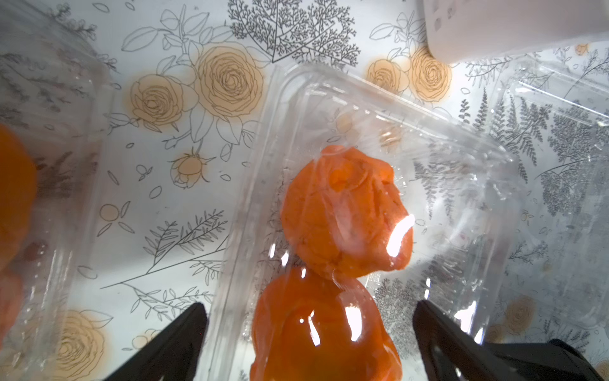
Where along the depth axis is point 558,62, counting from the camera?
~8 in.
Give me the range from the camera to point 72,297.
~5 in.
How far into the scene is point 98,331, counting from the camera?
~5 in.
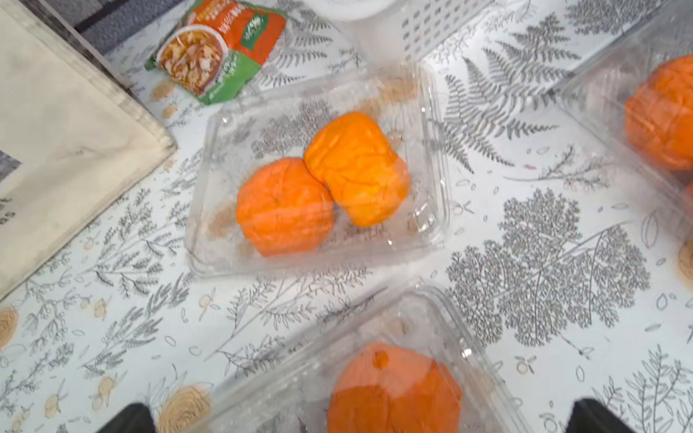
Where along the depth axis is point 450,404, counting from the camera?
~9 in.
Give me the range from the camera to point 345,168.
~11 in.
How far into the scene is point 554,67, counting from the camera?
~13 in.
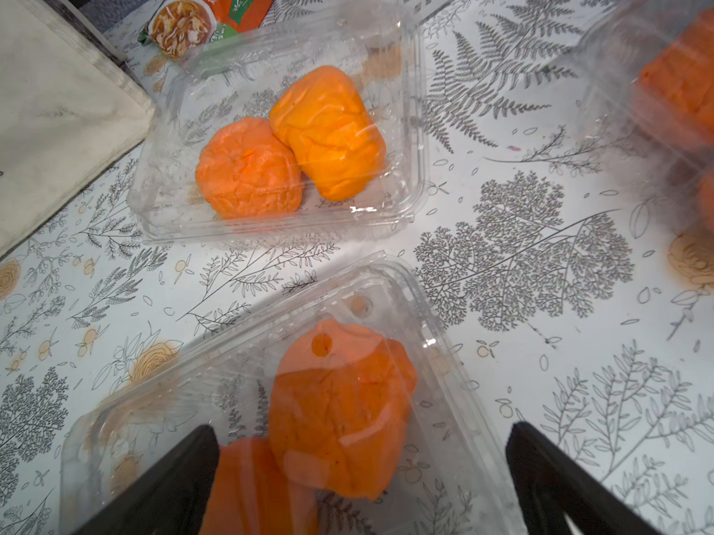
Where along the depth axis is point 603,137, counting from the camera?
~7 in.
Give me the range from the camera to point 151,437.
~8 in.
How far into the scene is point 644,251, counting from the camera?
~6 in.
